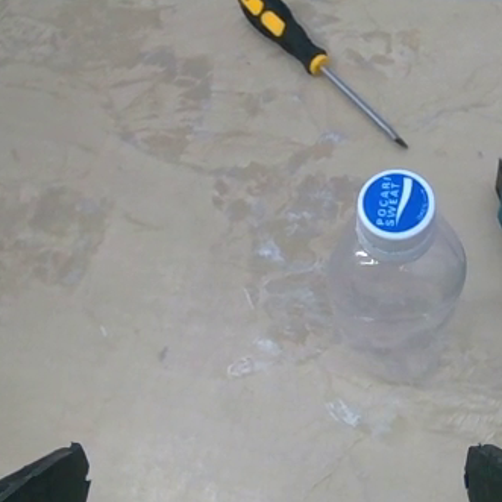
Is the blue cap at (396,197) too big across to fit between gripper fingers set to 1 centimetre?
A) Yes
B) No
Answer: A
Camera stays still; the blue cap at (396,197) moves. Right or left to be horizontally centred?
A) right
B) left
Answer: B
